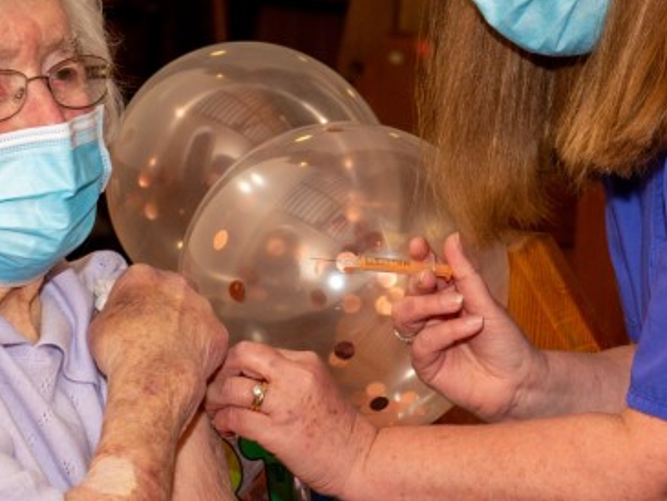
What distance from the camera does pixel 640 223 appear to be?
2.08 m

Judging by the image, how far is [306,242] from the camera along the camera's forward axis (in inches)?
85.9

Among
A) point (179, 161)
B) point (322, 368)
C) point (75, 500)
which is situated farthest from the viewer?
point (179, 161)

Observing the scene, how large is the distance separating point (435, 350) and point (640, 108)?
52cm

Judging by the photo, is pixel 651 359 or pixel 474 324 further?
pixel 474 324

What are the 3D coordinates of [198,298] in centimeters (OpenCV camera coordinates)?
(-14, 5, 203)

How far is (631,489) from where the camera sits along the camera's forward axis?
5.82 feet

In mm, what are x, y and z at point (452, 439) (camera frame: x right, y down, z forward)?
(119, 189, 1900)

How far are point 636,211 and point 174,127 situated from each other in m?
0.70

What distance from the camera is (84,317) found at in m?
2.04

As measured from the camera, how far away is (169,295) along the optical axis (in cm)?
201

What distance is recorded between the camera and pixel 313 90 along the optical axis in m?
2.57

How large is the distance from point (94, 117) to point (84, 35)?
0.10 meters

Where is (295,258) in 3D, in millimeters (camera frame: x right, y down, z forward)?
(-44, 9, 2179)

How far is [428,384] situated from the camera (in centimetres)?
230

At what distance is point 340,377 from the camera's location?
2.26 m

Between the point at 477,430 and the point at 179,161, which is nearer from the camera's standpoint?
the point at 477,430

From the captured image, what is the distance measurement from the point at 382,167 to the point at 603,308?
1.73m

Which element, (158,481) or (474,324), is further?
(474,324)

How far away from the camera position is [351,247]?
2.20m

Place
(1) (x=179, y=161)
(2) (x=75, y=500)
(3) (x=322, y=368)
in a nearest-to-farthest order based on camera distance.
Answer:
(2) (x=75, y=500), (3) (x=322, y=368), (1) (x=179, y=161)

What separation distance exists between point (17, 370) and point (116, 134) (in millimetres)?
320

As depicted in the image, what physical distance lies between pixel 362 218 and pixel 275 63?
0.43 m
